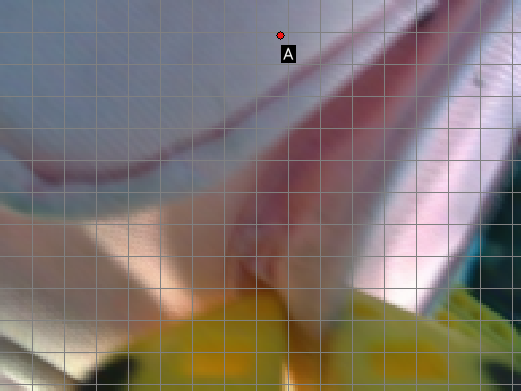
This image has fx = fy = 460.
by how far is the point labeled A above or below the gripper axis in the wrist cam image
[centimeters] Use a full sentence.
From the hand camera's perspective, the point labeled A is offset from the gripper centerline by 5.0 centimeters up.
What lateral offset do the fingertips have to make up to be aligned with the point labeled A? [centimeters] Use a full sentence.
Compared with the fingertips, the point labeled A sits off to the side by 0.6 centimeters to the left.
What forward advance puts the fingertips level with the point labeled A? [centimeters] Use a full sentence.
Measured along the approach axis, the fingertips are short of the point labeled A by 2.2 centimeters.
